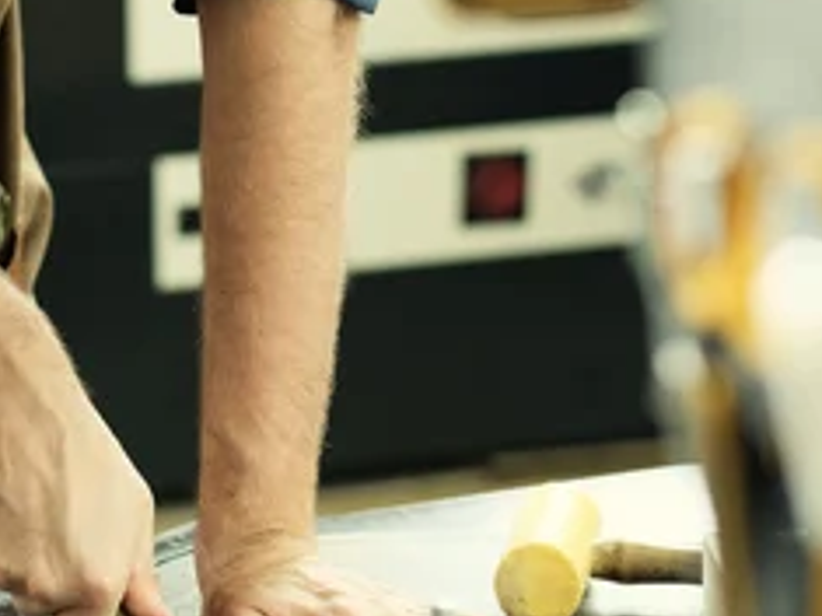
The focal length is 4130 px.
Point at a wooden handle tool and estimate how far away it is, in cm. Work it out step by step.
Position in the image: (575, 558)
Endpoints: (498, 561), (701, 554)
Span in the image = √((701 - 498)² + (561 - 554)²) = 203 px
True span ≈ 9.8 cm
Distance from the camera = focal length × true span / span in the image = 4130 × 9.8 / 203 = 199.4 cm
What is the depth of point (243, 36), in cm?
213.5
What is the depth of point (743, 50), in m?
0.955
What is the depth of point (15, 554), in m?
1.869
